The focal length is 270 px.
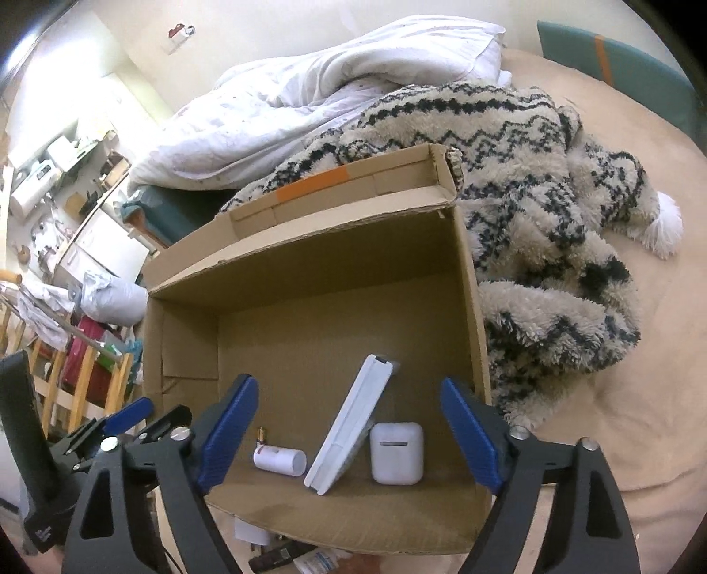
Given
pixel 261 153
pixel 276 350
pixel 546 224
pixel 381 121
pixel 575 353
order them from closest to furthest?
pixel 575 353 < pixel 546 224 < pixel 276 350 < pixel 381 121 < pixel 261 153

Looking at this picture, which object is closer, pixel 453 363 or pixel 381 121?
pixel 453 363

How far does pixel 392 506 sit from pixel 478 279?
7.51 inches

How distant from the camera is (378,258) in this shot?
188 mm

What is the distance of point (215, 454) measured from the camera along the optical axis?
0.07 metres

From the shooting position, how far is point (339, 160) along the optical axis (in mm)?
336

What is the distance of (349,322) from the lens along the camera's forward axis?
24.6 centimetres

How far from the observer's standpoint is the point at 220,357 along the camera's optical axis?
0.30m

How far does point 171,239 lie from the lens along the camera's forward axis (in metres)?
0.49

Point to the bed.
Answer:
(640, 441)

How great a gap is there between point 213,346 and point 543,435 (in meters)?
0.35

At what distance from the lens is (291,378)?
25.7 cm

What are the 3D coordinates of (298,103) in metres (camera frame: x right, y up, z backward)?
(-0.136, 0.515, -0.539)

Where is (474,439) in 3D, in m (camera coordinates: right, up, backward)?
(0.041, -0.044, -0.076)

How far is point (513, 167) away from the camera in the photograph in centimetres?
21.5

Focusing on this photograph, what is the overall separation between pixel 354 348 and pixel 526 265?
16.4 centimetres

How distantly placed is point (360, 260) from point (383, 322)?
0.222 ft

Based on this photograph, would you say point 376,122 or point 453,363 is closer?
point 453,363
